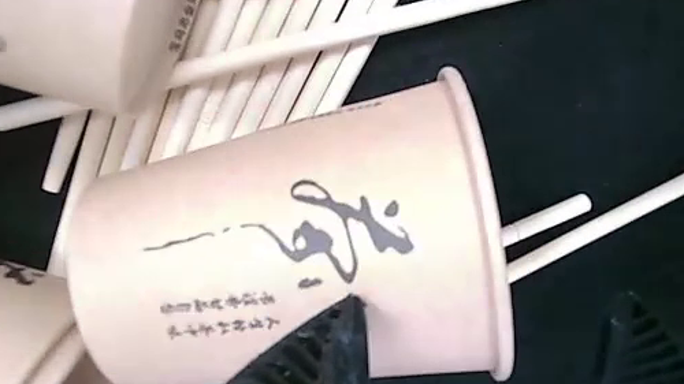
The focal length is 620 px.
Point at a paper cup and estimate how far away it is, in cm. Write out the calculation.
Location: (205, 253)
Endpoints: (68, 277), (498, 221)
Size in the image = √((498 − 68)² + (277 − 221)²) = 434 px
Actual size ≈ 9.9 cm
Distance from the camera = focal length × actual size ÷ size in the image = 620 × 9.9 ÷ 434 = 14.1 cm
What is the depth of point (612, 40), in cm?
17.6
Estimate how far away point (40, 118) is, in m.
0.16
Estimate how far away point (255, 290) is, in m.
0.14
